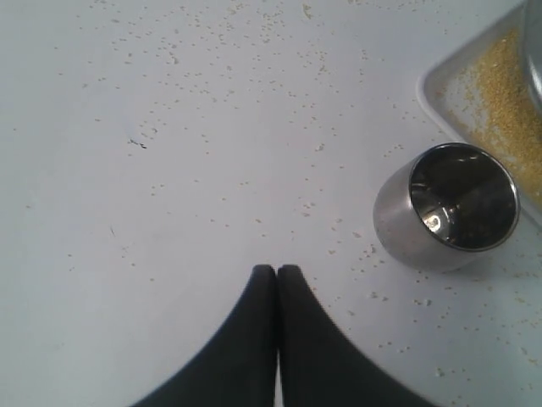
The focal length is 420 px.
### 200 mm: is the small steel cup at x=446, y=208 wider than that? Return a boolean.
False

